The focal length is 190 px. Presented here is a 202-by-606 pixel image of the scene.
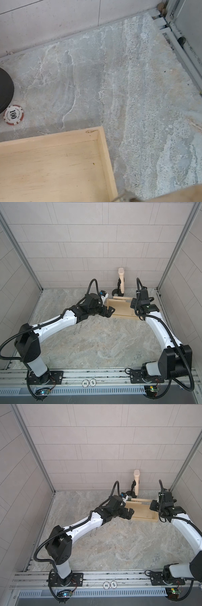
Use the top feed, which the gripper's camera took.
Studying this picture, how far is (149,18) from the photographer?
1.581 ft

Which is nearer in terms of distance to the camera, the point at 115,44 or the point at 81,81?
the point at 81,81

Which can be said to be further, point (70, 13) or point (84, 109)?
point (70, 13)

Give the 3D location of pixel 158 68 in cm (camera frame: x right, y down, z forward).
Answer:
(10.0, -5.2, 42.1)

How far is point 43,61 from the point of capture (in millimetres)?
413

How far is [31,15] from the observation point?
39.9cm

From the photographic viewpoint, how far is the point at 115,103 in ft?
1.237

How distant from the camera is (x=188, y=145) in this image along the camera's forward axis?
350mm

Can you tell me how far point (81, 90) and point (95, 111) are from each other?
50 mm

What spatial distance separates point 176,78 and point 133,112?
3.95 inches

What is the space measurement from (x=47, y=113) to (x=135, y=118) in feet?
0.517

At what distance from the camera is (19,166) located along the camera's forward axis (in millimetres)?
298

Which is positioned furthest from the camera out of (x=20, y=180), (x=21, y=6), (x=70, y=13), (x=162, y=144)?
(x=70, y=13)

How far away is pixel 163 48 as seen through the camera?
1.457ft

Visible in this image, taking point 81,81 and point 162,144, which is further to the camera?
point 81,81

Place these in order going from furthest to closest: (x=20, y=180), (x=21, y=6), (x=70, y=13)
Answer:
(x=70, y=13), (x=21, y=6), (x=20, y=180)

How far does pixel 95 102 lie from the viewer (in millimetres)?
375

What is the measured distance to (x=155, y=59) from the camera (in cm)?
43.0

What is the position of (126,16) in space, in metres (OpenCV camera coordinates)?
(0.047, -0.172, 0.503)

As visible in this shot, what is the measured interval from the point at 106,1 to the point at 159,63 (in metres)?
0.163

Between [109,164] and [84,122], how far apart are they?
8.9 cm

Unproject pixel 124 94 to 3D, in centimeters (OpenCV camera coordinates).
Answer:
(3.8, -0.7, 38.7)

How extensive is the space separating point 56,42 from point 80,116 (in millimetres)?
179
